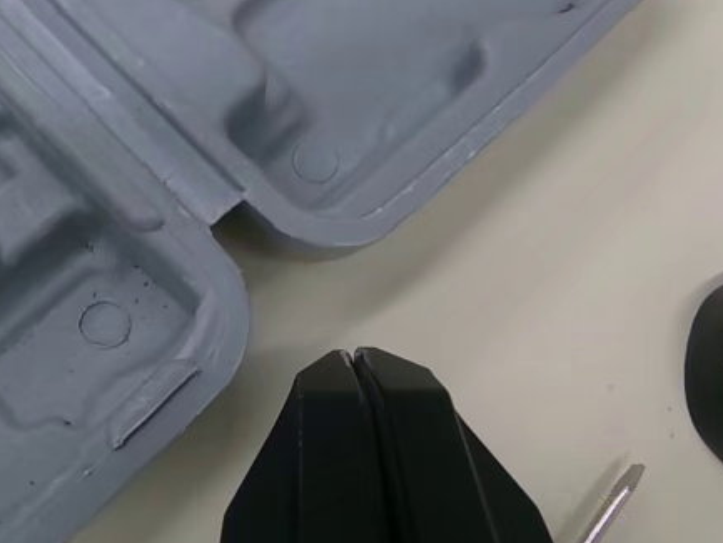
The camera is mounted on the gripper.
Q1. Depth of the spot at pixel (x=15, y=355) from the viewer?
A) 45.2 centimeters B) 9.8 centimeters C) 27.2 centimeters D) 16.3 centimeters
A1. B

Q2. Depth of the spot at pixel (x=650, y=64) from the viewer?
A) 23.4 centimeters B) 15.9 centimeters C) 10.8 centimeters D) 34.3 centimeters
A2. B

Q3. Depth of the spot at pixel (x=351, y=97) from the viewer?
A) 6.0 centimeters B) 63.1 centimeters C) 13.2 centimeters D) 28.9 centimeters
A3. C

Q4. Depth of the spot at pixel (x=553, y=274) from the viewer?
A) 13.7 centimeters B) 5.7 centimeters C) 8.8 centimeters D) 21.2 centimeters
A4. A

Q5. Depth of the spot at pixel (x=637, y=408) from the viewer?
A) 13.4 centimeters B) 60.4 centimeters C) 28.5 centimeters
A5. A

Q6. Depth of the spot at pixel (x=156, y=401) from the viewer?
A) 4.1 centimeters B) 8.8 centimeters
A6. B

